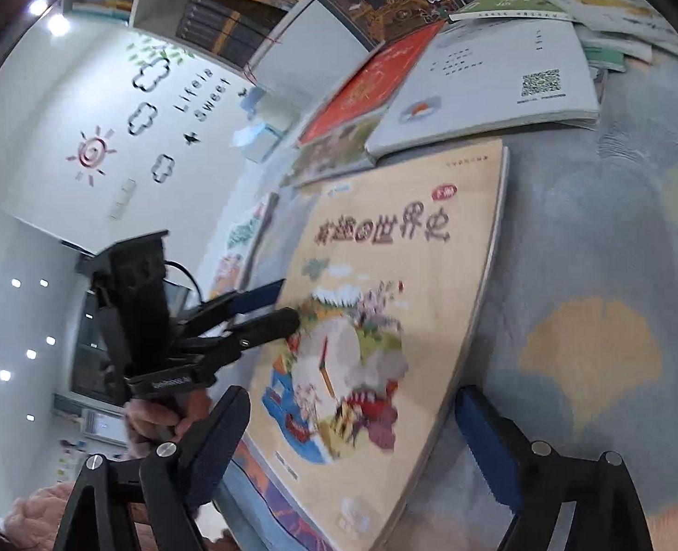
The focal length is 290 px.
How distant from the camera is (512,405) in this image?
0.284 feet

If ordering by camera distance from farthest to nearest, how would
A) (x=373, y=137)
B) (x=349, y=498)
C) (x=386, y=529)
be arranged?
(x=373, y=137)
(x=349, y=498)
(x=386, y=529)

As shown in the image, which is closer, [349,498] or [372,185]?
[349,498]

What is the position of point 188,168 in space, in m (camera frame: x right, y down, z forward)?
(-0.924, -0.687, 1.513)

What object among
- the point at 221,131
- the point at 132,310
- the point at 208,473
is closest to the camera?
the point at 208,473

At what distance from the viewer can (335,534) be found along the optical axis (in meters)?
0.108

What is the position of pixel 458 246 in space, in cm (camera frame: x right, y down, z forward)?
(5.6, -1.5, 12.7)

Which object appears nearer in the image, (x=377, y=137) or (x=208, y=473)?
(x=208, y=473)

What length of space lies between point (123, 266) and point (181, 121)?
1.869 meters

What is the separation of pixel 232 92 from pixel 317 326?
212.6 centimetres

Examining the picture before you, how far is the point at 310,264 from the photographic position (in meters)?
0.225

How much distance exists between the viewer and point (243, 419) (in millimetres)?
99

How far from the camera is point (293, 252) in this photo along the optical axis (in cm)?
27.9

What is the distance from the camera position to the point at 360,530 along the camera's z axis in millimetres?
100

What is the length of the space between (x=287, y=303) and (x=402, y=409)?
14.0cm

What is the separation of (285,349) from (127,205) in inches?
66.79

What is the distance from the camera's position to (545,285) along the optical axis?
0.311 feet

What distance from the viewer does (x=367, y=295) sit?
162mm

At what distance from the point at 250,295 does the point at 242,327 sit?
81 mm

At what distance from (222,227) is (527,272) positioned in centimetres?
72.9

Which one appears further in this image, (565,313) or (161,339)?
(161,339)

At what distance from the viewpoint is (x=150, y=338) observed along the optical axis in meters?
0.175

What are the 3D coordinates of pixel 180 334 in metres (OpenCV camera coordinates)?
(-0.123, 0.042, 0.194)
